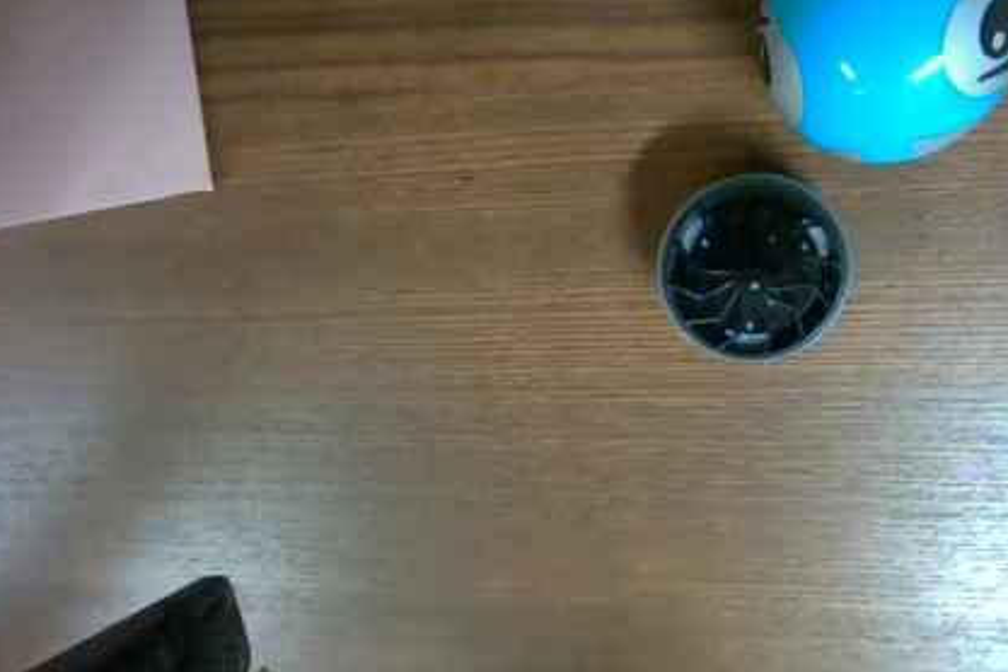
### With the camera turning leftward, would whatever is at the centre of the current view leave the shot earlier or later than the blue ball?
Later.

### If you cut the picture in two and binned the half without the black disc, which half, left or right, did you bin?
Left.

